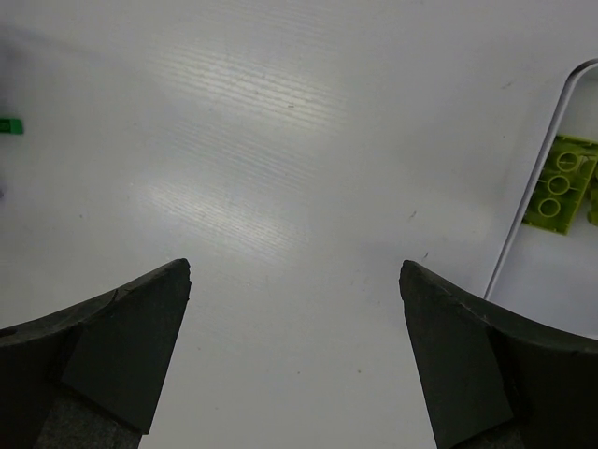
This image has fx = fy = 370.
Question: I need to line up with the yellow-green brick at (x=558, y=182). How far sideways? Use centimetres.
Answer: 17.7 centimeters right

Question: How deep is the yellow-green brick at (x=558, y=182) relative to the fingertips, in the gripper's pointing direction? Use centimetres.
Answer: 10.0 centimeters

